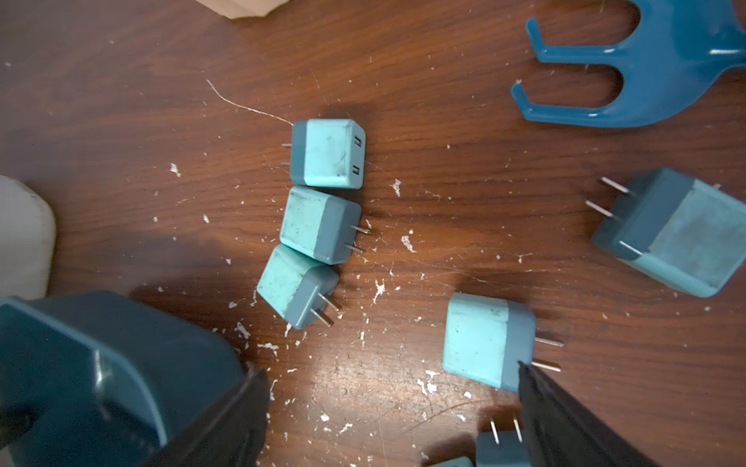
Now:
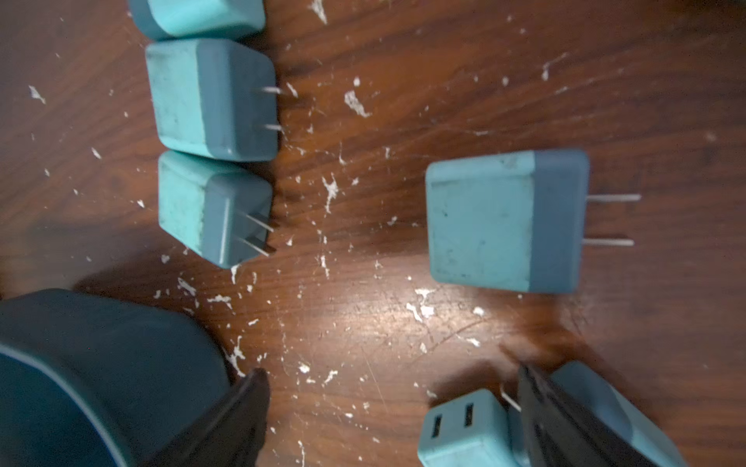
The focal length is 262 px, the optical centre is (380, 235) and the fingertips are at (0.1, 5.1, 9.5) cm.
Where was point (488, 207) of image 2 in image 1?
[481, 333]
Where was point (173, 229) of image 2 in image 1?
[267, 295]
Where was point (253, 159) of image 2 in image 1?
[337, 263]
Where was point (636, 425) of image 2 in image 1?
out of view
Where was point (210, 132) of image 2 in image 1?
[319, 245]
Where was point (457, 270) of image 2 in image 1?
[459, 366]
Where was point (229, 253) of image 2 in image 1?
[303, 320]
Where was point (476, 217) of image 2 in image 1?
[474, 337]
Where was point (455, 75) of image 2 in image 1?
[470, 246]
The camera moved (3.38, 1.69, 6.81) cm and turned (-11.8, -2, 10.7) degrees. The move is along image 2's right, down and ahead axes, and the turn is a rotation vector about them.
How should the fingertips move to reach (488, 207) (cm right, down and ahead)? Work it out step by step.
In image 1: (481, 333)
Lens distortion: small, but non-square pixels can throw off triangulation
Depth: about 8.2 cm
Right of the camera = (x - centre x) * depth / focal length = (488 - 380) * 8.2 / 262 = 3.4 cm
Down from the camera = (y - centre y) * depth / focal length = (207 - 235) * 8.2 / 262 = -0.9 cm
Offset = (right, down, depth) - fingertips = (3.4, -0.9, 8.2) - (0.1, 5.1, 9.5) = (3.3, -6.0, -1.3) cm
Would closing now pinch that exact spot? no
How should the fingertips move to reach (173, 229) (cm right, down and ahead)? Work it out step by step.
In image 1: (267, 295)
Lens distortion: small
Without the rotation = (267, 295) rotated by (11.8, 2, -10.7) degrees = (289, 258)
Parallax in x = 289 - 173 = 116 px
Pixels from centre = 289 - 380 = -91 px
Depth = (focal length * move right - pixels from centre * move ahead) / parallax = (262 * 3.38 - (-91) * 6.81) / 116 = (885.56 - (-619.71)) / 116 = 1505.27 / 116 = 13.0 cm
Right of the camera: about -10.4 cm
Down from the camera: about -0.2 cm
Offset = (right, down, depth) - fingertips = (-10.4, -0.2, 13.0) - (0.1, 5.1, 9.5) = (-10.5, -5.3, 3.5) cm
Would closing now pinch that exact spot? no
